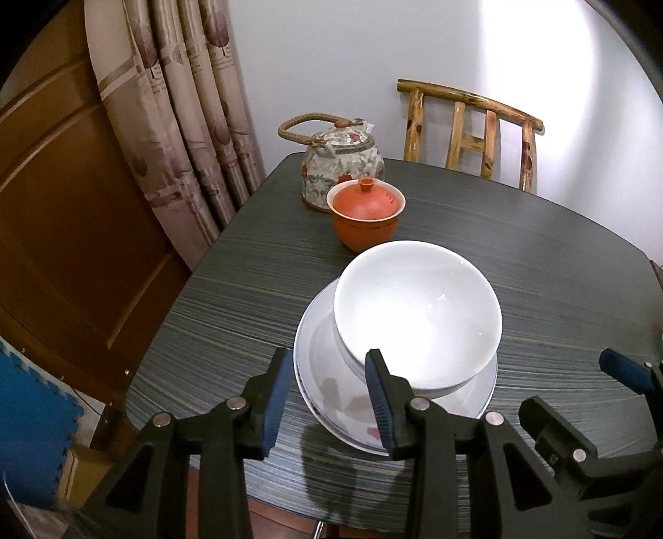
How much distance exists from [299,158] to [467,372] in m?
0.503

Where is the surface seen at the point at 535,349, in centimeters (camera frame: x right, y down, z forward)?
(22.5, 7.1, 20.0)

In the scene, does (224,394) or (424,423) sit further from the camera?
(224,394)

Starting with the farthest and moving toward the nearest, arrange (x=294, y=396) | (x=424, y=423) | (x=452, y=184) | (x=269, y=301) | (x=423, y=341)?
(x=452, y=184) > (x=269, y=301) > (x=294, y=396) > (x=423, y=341) > (x=424, y=423)

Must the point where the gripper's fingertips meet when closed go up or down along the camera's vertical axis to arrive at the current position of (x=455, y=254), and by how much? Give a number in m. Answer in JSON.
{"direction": "up", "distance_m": 0.056}

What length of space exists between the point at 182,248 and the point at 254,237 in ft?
1.896

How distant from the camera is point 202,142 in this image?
0.553 meters

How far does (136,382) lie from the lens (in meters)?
0.208

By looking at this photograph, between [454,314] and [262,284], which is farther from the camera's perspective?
[262,284]

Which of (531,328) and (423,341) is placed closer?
(423,341)

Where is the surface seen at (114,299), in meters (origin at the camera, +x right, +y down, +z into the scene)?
(-0.671, 0.048, 0.590)

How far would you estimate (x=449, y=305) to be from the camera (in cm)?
15.6

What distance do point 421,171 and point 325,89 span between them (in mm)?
385

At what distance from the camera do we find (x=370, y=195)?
251mm

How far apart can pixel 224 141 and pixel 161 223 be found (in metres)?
0.327

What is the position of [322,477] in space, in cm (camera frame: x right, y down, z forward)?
(-0.4, 15.2, 15.7)

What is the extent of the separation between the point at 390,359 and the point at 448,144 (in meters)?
0.660

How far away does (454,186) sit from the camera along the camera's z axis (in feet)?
1.297

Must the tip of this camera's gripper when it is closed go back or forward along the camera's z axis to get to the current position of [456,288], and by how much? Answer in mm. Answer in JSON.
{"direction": "forward", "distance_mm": 29}

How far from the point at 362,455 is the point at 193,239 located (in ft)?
2.510

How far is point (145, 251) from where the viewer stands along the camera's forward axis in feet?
2.213

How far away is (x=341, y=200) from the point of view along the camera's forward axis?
25.9 cm

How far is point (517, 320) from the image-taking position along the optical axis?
8.87 inches

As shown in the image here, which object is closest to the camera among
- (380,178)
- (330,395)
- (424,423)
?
(424,423)

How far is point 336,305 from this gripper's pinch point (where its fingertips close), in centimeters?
2.8

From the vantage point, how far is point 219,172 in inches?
26.90

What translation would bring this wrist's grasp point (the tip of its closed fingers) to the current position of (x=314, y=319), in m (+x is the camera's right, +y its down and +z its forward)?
(-0.011, -0.006, 0.071)
